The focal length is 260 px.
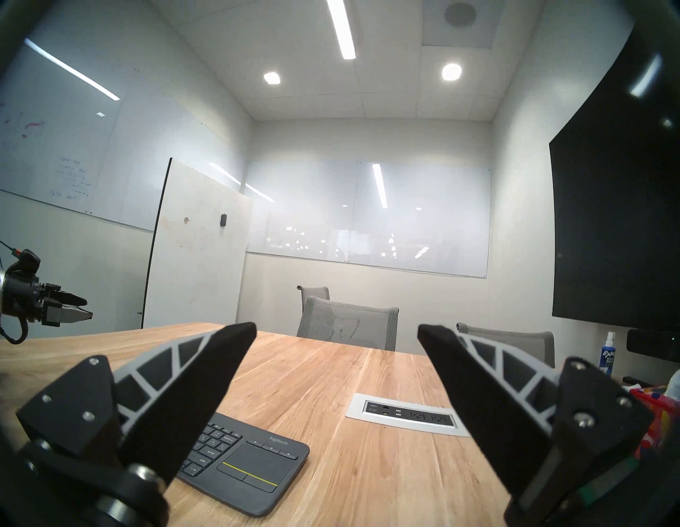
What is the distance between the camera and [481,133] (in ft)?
9.115

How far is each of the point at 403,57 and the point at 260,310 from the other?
3.097 m

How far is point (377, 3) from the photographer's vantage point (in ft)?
5.488

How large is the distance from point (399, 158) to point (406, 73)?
35.77 inches

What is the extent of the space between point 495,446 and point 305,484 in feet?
1.073

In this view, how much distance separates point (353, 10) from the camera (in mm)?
1761

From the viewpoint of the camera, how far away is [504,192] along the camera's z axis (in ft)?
7.504

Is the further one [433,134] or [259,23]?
[433,134]

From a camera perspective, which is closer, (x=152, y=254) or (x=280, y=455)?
(x=280, y=455)

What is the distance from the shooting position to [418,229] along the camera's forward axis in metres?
2.812

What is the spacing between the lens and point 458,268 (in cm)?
265.0

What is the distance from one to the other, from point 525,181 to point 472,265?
102.6cm

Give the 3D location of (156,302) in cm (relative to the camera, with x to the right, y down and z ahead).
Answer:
(-144.9, 36.6, 193.8)

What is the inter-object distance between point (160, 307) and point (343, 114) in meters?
2.917

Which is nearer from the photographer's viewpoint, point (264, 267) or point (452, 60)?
point (452, 60)

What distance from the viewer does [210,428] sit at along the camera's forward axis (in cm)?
33.4

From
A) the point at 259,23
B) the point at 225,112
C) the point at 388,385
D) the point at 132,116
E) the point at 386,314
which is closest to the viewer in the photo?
the point at 388,385

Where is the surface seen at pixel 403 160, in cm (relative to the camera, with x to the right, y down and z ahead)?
(78.1, -114.2, 296.4)

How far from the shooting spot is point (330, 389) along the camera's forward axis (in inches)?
23.57

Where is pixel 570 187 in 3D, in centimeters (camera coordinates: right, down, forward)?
(112.3, -33.3, 105.5)

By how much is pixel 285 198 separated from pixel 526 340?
2.913m

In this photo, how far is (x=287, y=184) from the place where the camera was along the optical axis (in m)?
3.289

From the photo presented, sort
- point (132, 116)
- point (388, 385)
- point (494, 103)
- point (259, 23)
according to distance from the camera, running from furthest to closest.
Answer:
point (494, 103), point (259, 23), point (132, 116), point (388, 385)
